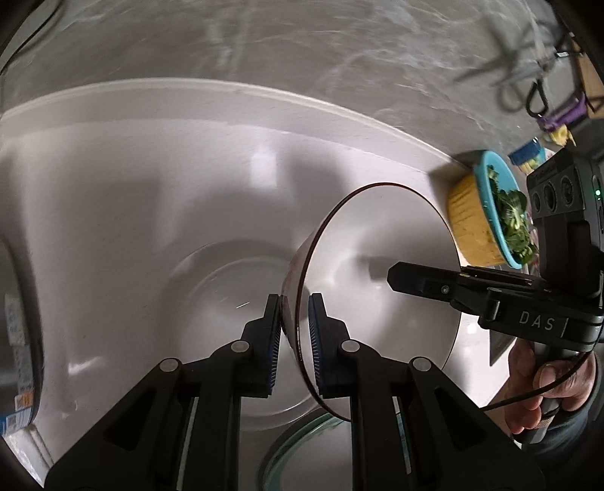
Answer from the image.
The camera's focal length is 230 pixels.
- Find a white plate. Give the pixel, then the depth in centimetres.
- x=227, y=302, 25 centimetres
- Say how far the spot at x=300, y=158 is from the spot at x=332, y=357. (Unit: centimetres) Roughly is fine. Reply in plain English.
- Roughly 33 centimetres in a straight line.
